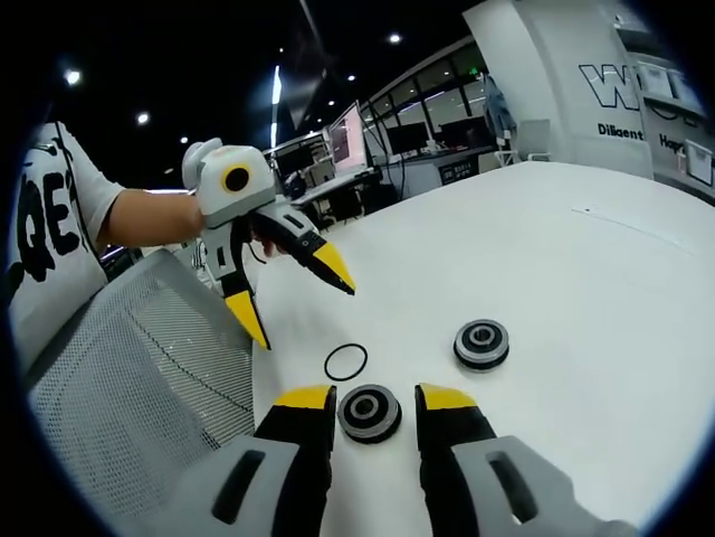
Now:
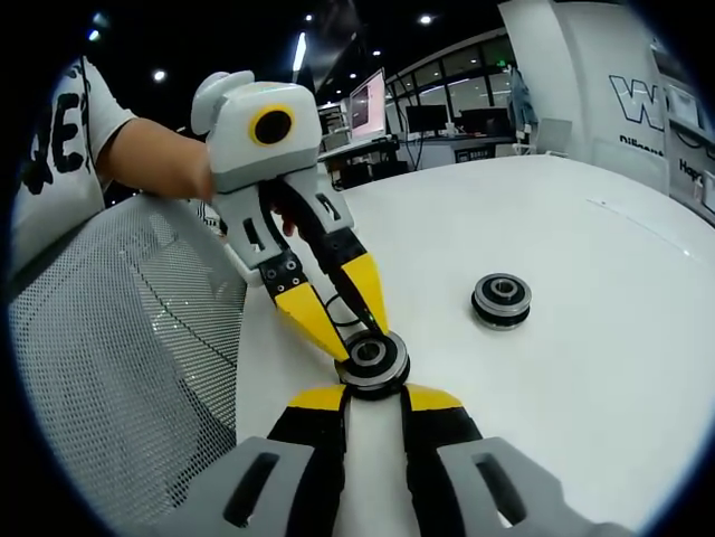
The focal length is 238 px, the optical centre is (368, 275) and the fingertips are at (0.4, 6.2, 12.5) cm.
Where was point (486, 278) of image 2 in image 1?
[465, 326]
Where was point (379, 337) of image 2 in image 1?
[372, 392]
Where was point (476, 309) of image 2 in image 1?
[458, 357]
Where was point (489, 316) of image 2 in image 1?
[471, 363]
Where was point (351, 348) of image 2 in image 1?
[350, 403]
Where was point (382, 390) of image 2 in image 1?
[380, 436]
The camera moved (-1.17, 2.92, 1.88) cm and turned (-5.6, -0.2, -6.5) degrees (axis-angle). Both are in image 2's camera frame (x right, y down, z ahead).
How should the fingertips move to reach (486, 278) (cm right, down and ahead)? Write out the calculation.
In image 1: (465, 326)
Lens distortion: too large to triangulate
Depth ≈ 15.8 cm
Right of the camera ≈ 8.6 cm
Down from the camera ≈ 0.2 cm
From the fingertips = (right, down, depth) − fingertips = (8.6, 0.2, 15.8) − (0.4, 6.2, 12.5) = (8.2, -6.0, 3.3) cm
Between the fingers? no
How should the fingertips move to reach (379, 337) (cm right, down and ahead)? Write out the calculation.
In image 1: (372, 392)
Lens distortion: too large to triangulate
Depth ≈ 13.3 cm
Right of the camera = (x − centre x) × depth ÷ focal length = (379 − 368) × 13.3 ÷ 238 = 0.6 cm
Down from the camera = (y − centre y) × depth ÷ focal length = (337 − 275) × 13.3 ÷ 238 = 3.5 cm
From the fingertips = (right, down, depth) − fingertips = (0.6, 3.5, 13.3) − (0.4, 6.2, 12.5) = (0.2, -2.7, 0.8) cm
Between the fingers? no
